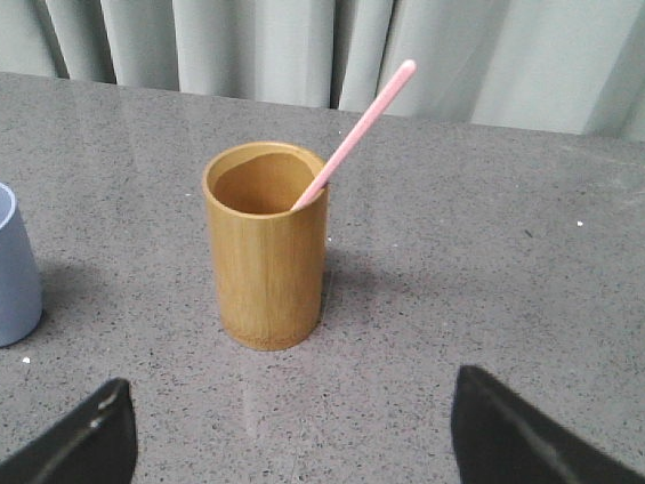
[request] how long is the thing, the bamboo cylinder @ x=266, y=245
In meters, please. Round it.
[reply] Probably 0.15 meters.
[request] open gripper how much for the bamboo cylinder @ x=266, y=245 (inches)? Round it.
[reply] I'd estimate 3 inches.
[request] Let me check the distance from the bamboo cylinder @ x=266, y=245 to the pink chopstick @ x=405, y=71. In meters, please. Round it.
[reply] Around 0.12 meters.
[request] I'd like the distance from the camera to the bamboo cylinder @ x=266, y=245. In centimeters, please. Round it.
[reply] I'd estimate 34 centimeters.
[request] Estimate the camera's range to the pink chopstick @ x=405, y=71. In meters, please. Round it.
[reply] 0.28 meters.
